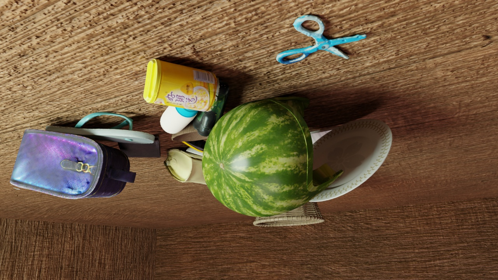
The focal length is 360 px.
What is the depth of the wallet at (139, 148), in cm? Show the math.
Endpoints: (119, 149), (159, 141)
Physical size ~ 10.4 cm
Apparent size = sqrt((159 - 119)**2 + (149 - 141)**2) = 41 px
Distance = focal length * physical size / apparent size = 360 * 10.4 / 41 = 91.3 cm
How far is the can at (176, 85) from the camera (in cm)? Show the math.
Endpoints: (145, 79), (218, 91)
Physical size ~ 11.6 cm
Apparent size = sqrt((218 - 145)**2 + (91 - 79)**2) = 74 px
Distance = focal length * physical size / apparent size = 360 * 11.6 / 74 = 56.4 cm
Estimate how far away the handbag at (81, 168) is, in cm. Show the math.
Endpoints: (18, 154), (134, 181)
Physical size ~ 26.1 cm
Apparent size = sqrt((134 - 18)**2 + (181 - 154)**2) = 119 px
Distance = focal length * physical size / apparent size = 360 * 26.1 / 119 = 79.0 cm
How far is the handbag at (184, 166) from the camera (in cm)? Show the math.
Endpoints: (164, 162), (203, 174)
Physical size ~ 11.4 cm
Apparent size = sqrt((203 - 164)**2 + (174 - 162)**2) = 41 px
Distance = focal length * physical size / apparent size = 360 * 11.4 / 41 = 100.1 cm
